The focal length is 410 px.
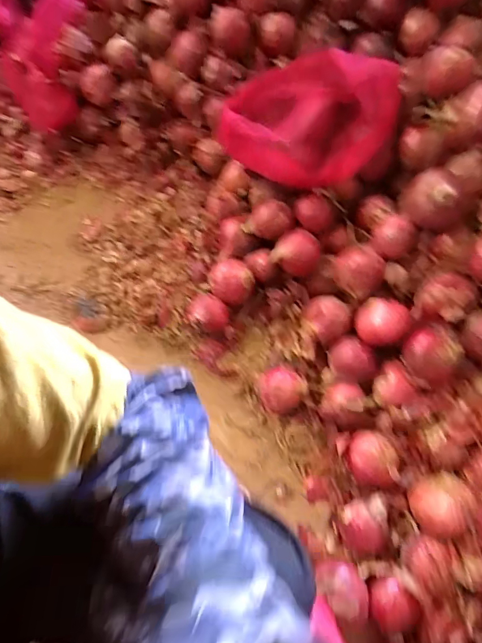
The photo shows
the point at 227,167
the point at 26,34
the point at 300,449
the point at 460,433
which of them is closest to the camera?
the point at 460,433

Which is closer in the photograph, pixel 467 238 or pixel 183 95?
pixel 467 238

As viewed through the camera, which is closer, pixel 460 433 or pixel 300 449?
pixel 460 433

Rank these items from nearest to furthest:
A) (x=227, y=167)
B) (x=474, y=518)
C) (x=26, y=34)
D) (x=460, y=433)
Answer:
(x=474, y=518) → (x=460, y=433) → (x=227, y=167) → (x=26, y=34)

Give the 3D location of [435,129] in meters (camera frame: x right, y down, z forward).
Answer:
(0.313, -0.309, 0.655)

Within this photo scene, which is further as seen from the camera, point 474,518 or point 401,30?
point 401,30

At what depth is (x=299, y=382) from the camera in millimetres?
669

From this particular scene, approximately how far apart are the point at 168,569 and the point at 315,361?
557 millimetres

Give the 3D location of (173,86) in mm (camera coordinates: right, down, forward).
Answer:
(-146, -511, 886)

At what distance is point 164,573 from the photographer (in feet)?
0.636

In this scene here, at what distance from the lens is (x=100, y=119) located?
3.078 feet

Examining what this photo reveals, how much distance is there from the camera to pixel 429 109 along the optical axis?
653mm

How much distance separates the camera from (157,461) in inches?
8.87

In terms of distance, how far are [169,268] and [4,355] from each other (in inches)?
26.02

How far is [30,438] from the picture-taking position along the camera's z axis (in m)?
0.201

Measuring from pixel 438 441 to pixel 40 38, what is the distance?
1242 millimetres

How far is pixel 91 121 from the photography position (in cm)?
95.0

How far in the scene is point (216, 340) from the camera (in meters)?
0.772

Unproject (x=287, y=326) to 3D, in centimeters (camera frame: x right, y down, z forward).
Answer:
(8.7, 0.9, 76.9)

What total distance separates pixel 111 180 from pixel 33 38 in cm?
45.7

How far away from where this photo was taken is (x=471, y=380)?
0.650m

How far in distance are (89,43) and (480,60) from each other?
0.777 meters

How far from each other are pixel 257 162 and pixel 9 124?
2.154 feet
